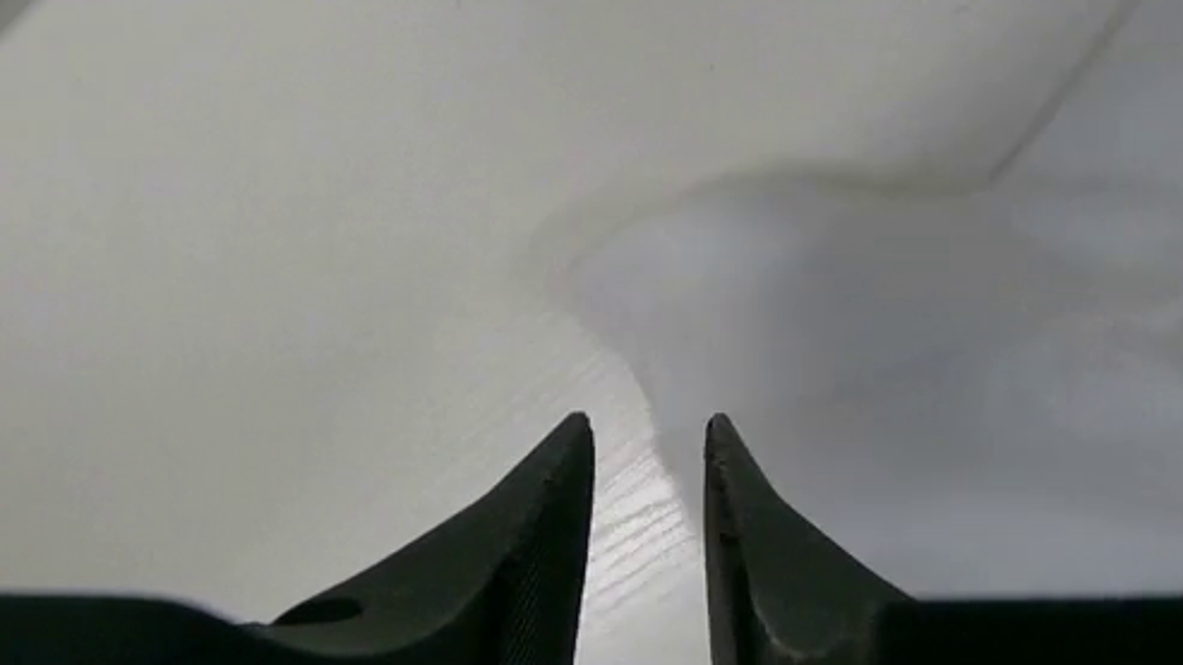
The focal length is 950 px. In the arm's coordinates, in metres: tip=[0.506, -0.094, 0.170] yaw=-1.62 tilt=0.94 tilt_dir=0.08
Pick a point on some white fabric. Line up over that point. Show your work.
White fabric: at (1148, 366)
Where the gripper would land: (750, 397)
Gap right in the image ≈ 0.119 m
Gap up in the image ≈ 0.011 m
Image right, in the arm's axes = (cos(yaw), sin(yaw)) = (cos(-1.62), sin(-1.62)) = (-0.049, -0.999)
Image up, in the arm's axes = (-sin(yaw), cos(yaw)) = (0.999, -0.049)
Move = gap right × image right + gap up × image up = 0.119 × (-0.049, -0.999) + 0.011 × (0.999, -0.049) = (0.005, -0.119) m
New position = tip + move = (0.506, -0.094) + (0.005, -0.119) = (0.511, -0.213) m
Length of the move = √(0.005² + (-0.119)²) = 0.119 m
Lined up before moving (within 0.02 m)? 0.119 ≥ 0.02, so no
